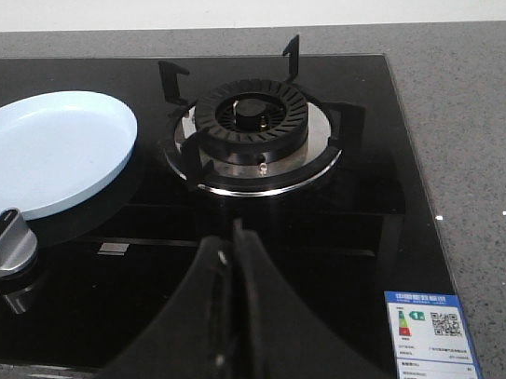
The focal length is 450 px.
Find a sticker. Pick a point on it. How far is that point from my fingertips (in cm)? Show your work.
Where the fingertips would meet: pixel (231, 269), depth ≈ 11.7 cm
Sticker: pixel (429, 330), depth ≈ 28.1 cm
Forward = object depth - fingertip depth = 28.1 - 11.7 = 16.4 cm
Right of the fingertips ≈ 12.1 cm
Down from the fingertips ≈ 8.1 cm
Straight-line distance = √(forward² + right² + down²) = √(16.4² + 12.1² + 8.1²) = 21.9 cm
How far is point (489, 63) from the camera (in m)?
0.530
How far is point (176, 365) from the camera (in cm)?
6.4
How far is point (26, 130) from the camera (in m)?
0.504
